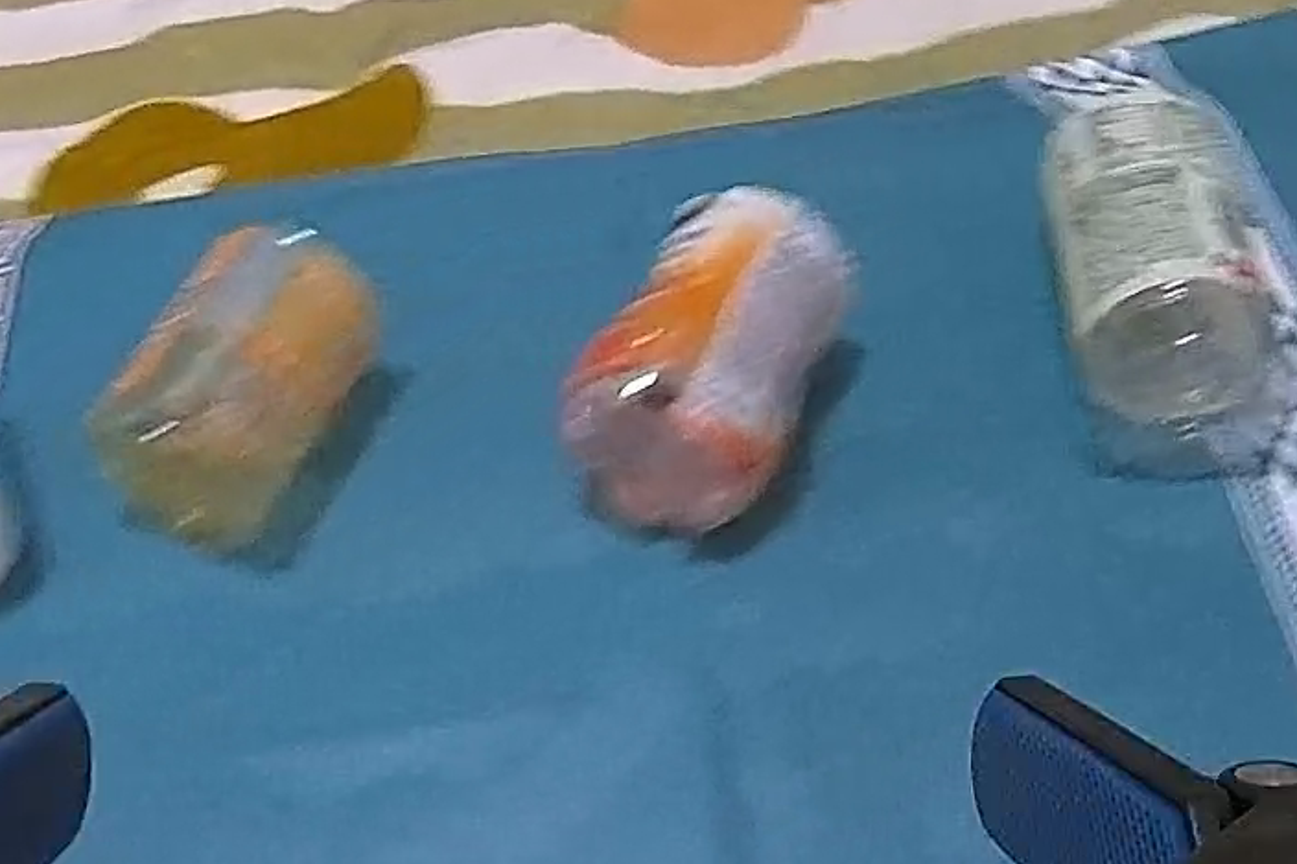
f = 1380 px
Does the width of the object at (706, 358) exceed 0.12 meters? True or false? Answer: false
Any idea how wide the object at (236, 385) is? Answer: about 0.061 meters
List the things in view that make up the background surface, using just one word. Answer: Fabrics
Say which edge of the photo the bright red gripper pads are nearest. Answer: The gripper pads are blue, not bright red, and they are nearest the bottom edge.
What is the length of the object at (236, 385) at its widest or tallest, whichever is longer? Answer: about 0.100 meters
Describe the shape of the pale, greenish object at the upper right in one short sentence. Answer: It is roughly cylindrical.
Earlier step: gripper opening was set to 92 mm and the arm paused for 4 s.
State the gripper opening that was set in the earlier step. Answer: 92 mm
